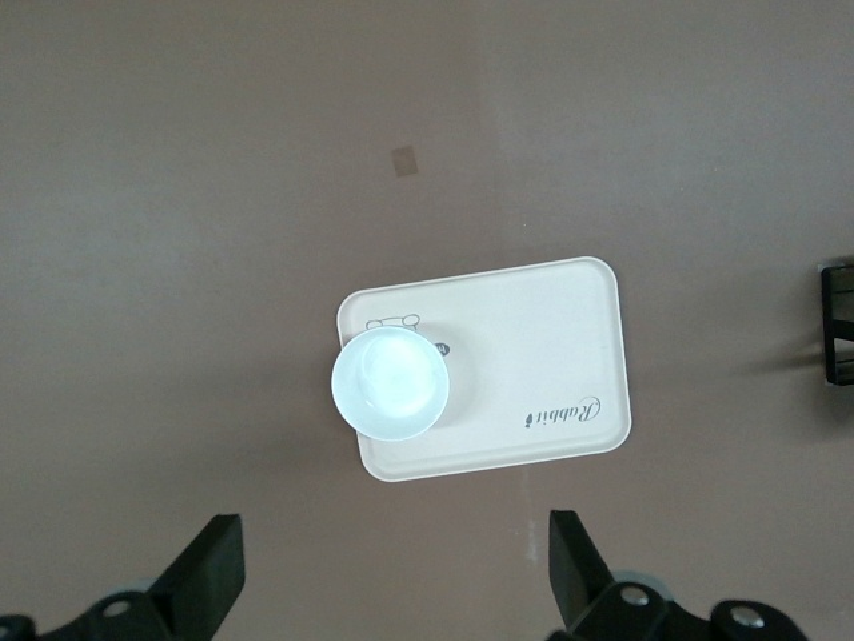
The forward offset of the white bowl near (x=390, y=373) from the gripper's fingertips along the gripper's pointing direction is 39.8 centimeters.
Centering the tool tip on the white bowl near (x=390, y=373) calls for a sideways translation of 3.5 centimeters left.
